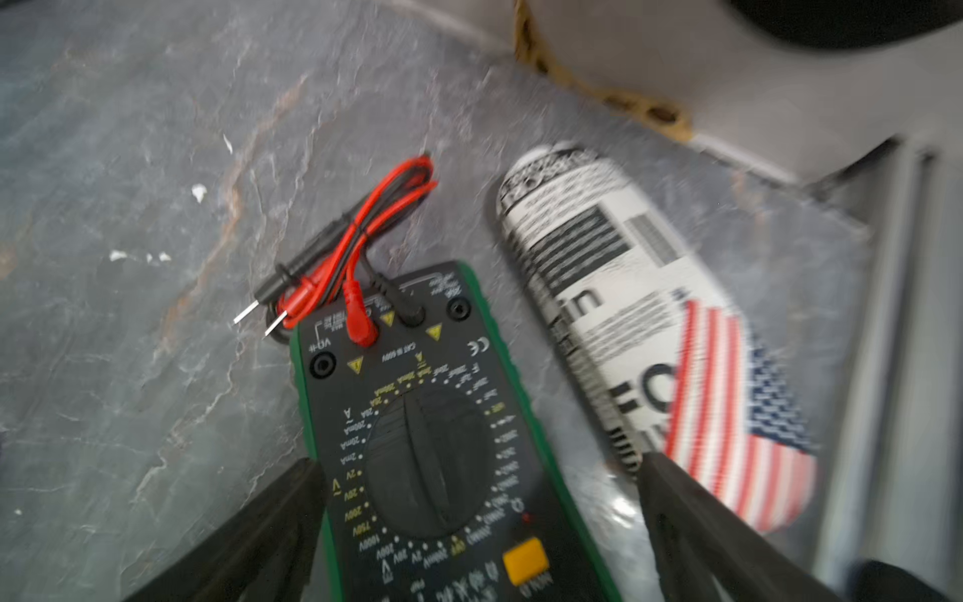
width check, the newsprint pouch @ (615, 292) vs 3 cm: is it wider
Yes.
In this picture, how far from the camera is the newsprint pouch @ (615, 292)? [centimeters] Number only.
12.2
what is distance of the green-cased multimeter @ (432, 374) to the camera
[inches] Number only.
4.8
